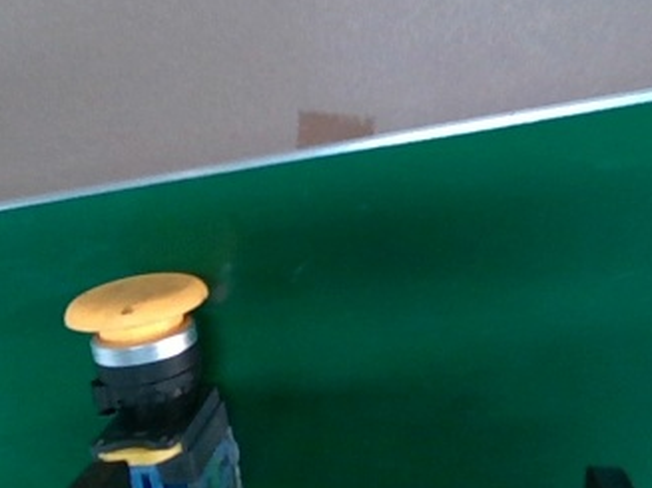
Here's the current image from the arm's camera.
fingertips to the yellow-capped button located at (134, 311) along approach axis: 5.8 cm
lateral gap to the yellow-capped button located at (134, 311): 6.8 cm to the left
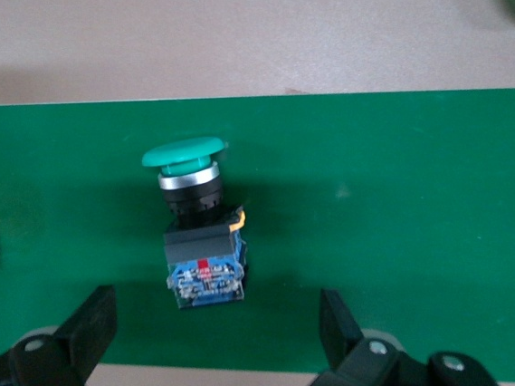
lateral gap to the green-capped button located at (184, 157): 1.6 cm to the left
